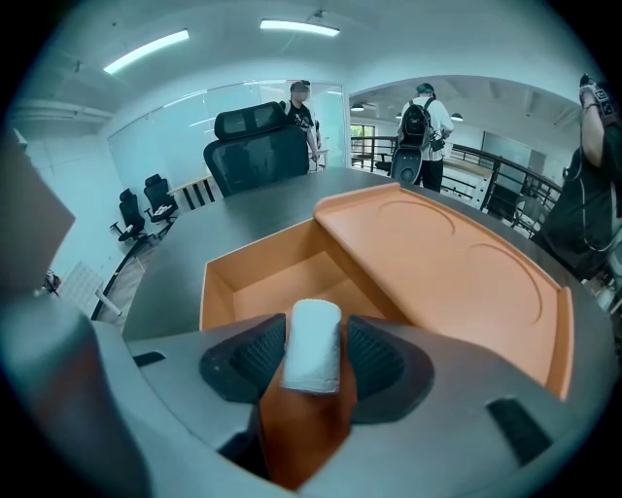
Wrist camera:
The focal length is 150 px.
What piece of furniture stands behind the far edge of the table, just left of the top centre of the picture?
It is a black office chair with a headrest.
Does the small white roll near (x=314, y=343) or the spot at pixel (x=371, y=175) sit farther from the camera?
The spot at pixel (x=371, y=175).
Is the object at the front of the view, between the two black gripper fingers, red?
No, the object between the gripper fingers is white.
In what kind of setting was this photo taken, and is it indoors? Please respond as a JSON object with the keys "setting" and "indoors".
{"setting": "office or workspace", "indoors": true}
